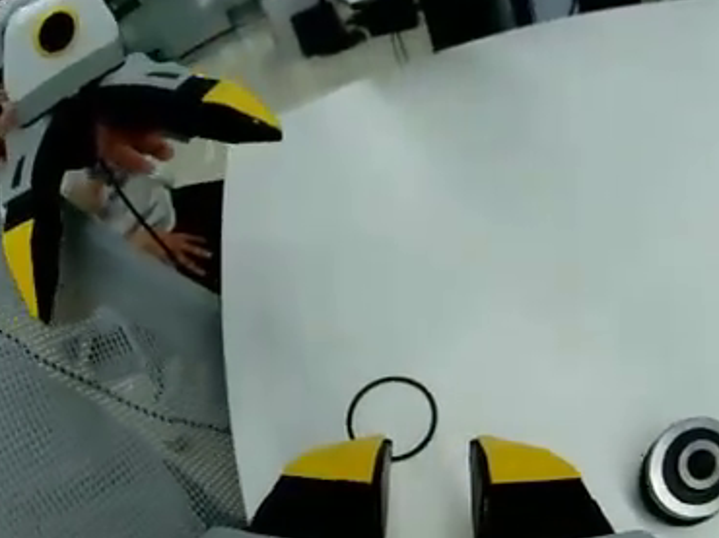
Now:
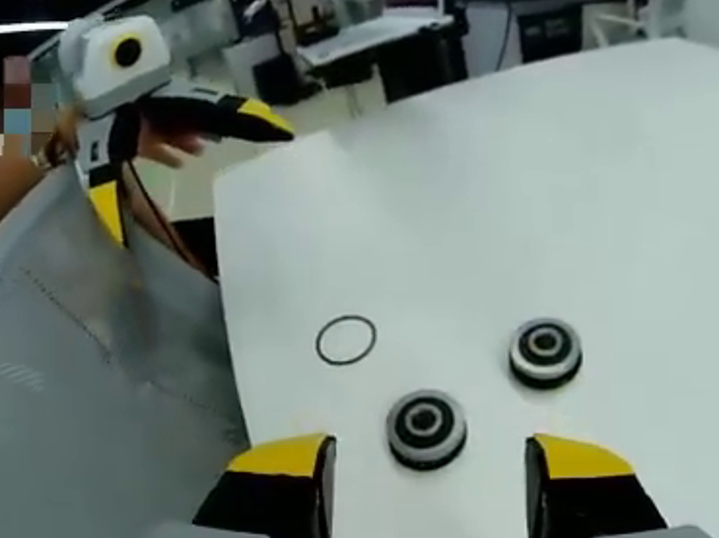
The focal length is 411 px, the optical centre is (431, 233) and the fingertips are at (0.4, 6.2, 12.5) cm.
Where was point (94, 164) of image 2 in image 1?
[14, 191]
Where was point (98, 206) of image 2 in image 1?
[8, 254]
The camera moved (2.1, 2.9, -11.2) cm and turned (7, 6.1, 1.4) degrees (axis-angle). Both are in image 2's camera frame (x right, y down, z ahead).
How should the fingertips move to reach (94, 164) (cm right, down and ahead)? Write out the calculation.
Same point in image 1: (14, 191)
Lens distortion: too large to triangulate
Estimated depth ≈ 20.0 cm
Right of the camera ≈ -22.1 cm
Down from the camera ≈ -4.6 cm
From the fingertips = (right, down, depth) - fingertips = (-22.1, -4.6, 20.0) - (0.4, 6.2, 12.5) = (-22.5, -10.8, 7.5) cm
Would closing now pinch that exact spot? no
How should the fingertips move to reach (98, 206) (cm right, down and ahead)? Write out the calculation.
Same point in image 1: (8, 254)
Lens distortion: too large to triangulate
Estimated depth ≈ 18.3 cm
Right of the camera ≈ -19.6 cm
Down from the camera ≈ -1.6 cm
From the fingertips = (right, down, depth) - fingertips = (-19.6, -1.6, 18.3) - (0.4, 6.2, 12.5) = (-20.0, -7.8, 5.8) cm
Would closing now pinch that exact spot? no
